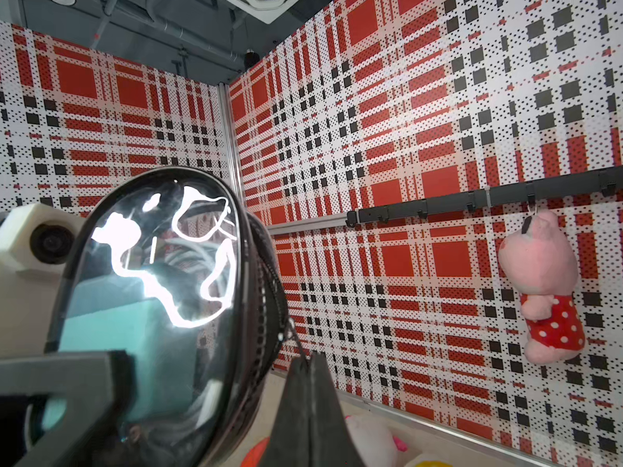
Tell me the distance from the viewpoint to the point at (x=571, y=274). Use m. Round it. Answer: ~0.37 m
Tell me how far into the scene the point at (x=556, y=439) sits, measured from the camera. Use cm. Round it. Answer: ~50 cm
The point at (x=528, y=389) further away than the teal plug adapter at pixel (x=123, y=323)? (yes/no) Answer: yes
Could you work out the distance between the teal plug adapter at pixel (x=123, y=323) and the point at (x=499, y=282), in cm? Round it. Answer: ~60 cm
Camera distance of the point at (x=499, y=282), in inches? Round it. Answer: ~20 in
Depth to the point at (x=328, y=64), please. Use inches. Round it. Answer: ~25 in
